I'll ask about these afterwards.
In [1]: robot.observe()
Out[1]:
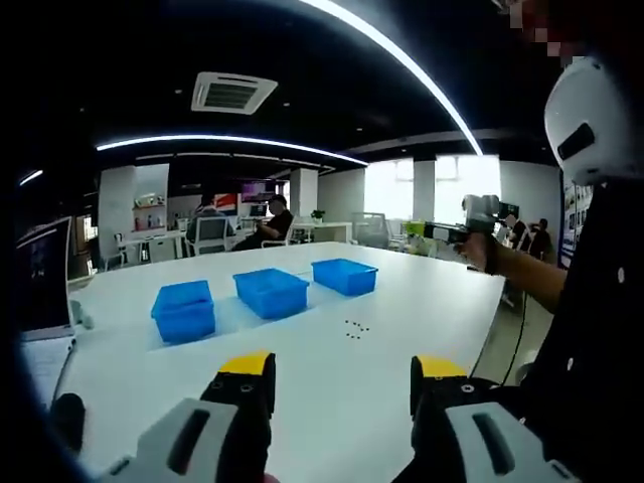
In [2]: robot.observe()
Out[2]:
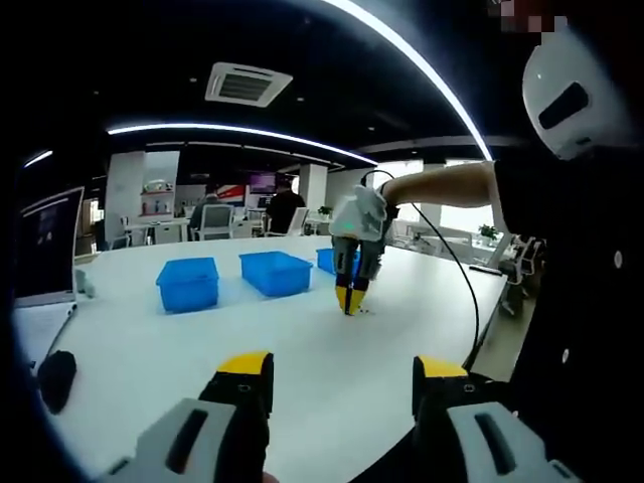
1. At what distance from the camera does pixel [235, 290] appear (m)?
I'd estimate 0.41 m.
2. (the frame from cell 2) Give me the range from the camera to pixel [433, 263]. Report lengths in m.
I'd estimate 0.82 m.
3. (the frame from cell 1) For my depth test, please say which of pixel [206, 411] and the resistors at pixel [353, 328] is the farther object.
The resistors at pixel [353, 328] is more distant.
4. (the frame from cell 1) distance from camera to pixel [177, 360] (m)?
It's 0.22 m away.
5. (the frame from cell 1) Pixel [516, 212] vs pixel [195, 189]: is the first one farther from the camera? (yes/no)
no
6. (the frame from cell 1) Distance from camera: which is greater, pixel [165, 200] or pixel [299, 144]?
It would be pixel [299, 144].
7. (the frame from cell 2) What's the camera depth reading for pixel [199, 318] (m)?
Close to 0.26 m.
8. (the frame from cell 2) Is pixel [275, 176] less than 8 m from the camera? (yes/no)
yes
